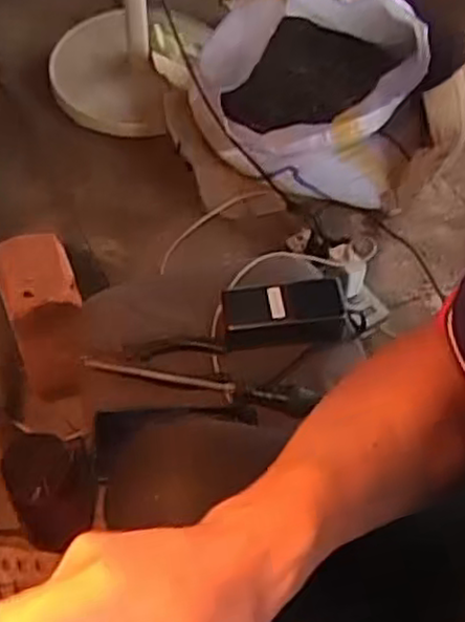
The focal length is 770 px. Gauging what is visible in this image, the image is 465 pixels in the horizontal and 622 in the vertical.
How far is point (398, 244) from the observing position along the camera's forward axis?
1201 millimetres

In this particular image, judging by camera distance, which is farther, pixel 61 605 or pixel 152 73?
pixel 152 73

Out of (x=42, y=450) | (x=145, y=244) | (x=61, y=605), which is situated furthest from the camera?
(x=145, y=244)

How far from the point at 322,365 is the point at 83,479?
306mm

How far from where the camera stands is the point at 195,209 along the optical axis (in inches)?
51.16

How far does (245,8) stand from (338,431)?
1.031 metres

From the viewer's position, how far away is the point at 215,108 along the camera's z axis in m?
1.249

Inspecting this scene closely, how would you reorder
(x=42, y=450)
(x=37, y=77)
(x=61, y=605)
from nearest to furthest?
(x=61, y=605) < (x=42, y=450) < (x=37, y=77)

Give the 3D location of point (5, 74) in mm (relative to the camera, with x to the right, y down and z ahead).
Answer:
(-411, -427, 1376)

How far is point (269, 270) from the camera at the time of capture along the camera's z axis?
907mm

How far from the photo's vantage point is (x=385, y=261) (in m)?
1.183

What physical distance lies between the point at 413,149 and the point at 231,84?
0.307 m

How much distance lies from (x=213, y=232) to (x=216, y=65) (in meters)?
0.280

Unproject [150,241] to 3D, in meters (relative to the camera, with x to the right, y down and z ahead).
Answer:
(-0.128, -0.108, 1.192)

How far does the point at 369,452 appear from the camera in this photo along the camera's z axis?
406 millimetres

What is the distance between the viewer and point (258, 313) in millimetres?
846

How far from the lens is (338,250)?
3.580 feet

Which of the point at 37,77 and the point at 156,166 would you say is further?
the point at 37,77

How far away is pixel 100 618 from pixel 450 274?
3.218 ft

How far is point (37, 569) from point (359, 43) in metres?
0.967

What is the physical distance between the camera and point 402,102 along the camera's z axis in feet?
3.605

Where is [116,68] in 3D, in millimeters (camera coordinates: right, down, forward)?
(-195, -407, 1285)
